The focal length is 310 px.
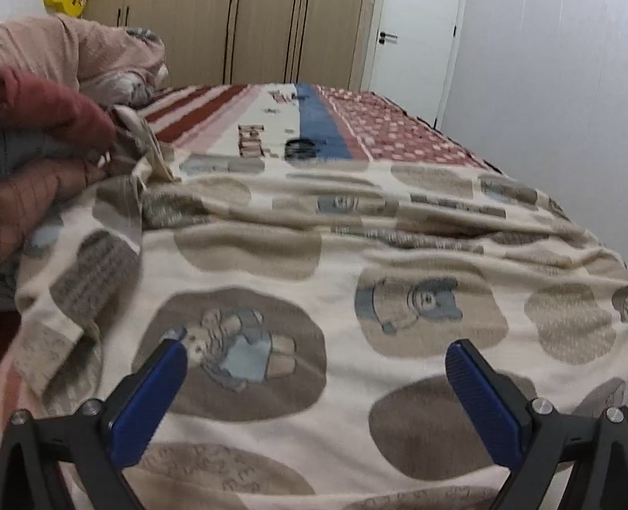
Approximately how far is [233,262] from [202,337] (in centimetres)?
6.3

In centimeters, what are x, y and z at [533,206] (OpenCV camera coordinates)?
(33.8, -7.4, 37.7)

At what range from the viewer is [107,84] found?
2.153 ft

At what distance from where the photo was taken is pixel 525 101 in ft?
4.923

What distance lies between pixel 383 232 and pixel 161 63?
3.736 feet

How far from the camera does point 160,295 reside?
0.581 feet

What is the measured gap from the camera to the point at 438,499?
98 millimetres

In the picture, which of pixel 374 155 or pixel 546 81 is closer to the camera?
pixel 374 155

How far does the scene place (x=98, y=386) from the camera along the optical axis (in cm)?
12.2

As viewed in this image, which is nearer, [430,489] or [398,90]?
[430,489]

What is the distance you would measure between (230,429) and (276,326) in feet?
0.216

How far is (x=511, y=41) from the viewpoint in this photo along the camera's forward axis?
147.8 cm

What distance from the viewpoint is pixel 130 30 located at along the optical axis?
29.11 inches

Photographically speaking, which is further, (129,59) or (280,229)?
(129,59)

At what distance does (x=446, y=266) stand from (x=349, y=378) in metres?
0.118

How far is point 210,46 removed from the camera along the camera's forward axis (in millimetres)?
1607

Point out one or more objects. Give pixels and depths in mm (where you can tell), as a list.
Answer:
- pants (319, 265): 213 mm
- wall (593, 90)
- white door (414, 26): 2066 mm
- bed cover (349, 125)

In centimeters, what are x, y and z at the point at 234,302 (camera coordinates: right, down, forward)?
(-4.8, 2.9, 18.1)
